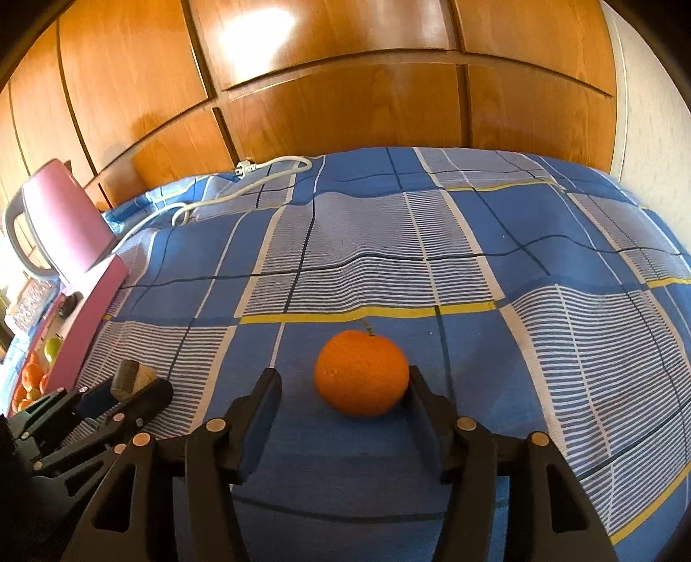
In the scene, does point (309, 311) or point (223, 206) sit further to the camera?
point (223, 206)

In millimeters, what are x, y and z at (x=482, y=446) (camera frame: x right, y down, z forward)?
(41, 42, 60)

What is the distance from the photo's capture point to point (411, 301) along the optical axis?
6.01 inches

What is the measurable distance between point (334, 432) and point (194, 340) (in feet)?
0.40

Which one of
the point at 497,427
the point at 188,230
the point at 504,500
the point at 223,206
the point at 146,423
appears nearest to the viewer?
the point at 504,500

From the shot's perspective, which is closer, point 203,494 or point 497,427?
point 203,494

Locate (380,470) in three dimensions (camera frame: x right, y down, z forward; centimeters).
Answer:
(1.6, 6.8, 9.1)

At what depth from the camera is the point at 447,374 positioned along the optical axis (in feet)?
0.38

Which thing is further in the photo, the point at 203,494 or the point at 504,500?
the point at 504,500

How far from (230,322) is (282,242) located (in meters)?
0.09

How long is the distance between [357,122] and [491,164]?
0.688ft

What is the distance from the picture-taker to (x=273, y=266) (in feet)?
0.68

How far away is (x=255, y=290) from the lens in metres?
0.19

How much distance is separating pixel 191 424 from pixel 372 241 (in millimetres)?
178

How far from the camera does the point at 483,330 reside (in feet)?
0.42

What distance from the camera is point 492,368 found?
4.33 inches

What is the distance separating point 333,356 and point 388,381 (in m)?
0.02

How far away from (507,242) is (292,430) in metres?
0.19

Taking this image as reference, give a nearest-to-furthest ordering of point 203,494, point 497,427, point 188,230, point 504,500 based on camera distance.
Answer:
point 203,494 → point 504,500 → point 497,427 → point 188,230

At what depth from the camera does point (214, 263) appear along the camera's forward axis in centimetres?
22.6

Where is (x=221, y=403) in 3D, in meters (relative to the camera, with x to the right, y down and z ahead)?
(-0.064, 0.055, 0.128)

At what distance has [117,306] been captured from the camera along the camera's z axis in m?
0.22

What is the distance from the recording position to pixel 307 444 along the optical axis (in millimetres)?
105
